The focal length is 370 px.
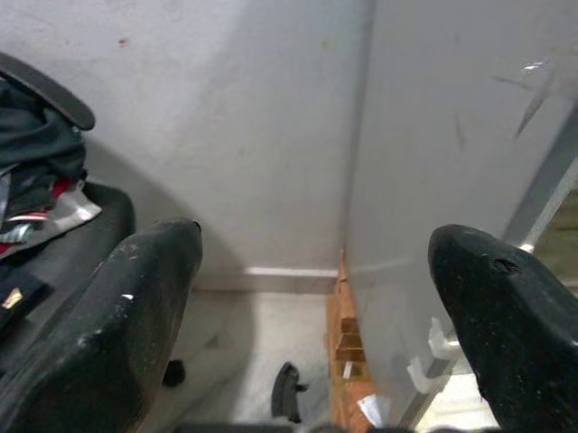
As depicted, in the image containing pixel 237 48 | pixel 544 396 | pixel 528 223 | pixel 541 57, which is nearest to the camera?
pixel 544 396

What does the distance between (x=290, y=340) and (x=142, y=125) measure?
596 mm

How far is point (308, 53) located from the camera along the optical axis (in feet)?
1.96

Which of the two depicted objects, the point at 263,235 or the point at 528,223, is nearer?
the point at 528,223

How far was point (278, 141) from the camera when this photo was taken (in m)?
0.71

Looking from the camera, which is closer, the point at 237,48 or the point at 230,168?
the point at 237,48

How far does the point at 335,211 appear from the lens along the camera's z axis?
2.686ft

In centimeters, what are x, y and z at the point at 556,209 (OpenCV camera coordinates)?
(16.8, -0.5, 22.9)

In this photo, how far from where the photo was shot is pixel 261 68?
61.7 centimetres

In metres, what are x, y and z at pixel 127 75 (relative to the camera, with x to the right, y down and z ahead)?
(-0.288, -0.248, 0.631)

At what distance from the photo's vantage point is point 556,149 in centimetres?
19.9

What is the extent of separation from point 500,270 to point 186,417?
88.1 cm

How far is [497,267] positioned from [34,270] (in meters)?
0.55

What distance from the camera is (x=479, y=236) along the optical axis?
0.278 feet

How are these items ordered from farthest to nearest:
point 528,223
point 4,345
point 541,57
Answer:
point 4,345 → point 528,223 → point 541,57

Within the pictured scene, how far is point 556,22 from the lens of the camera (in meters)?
0.19

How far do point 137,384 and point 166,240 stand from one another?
0.095 feet

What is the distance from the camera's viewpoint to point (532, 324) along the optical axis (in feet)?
0.20

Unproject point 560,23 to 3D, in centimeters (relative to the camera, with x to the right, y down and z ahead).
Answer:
(13.8, -10.0, 18.6)

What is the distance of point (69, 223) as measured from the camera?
20.39 inches

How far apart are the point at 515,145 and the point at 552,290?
0.19 metres

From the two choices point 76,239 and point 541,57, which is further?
point 76,239

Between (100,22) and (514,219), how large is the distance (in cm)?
64.4
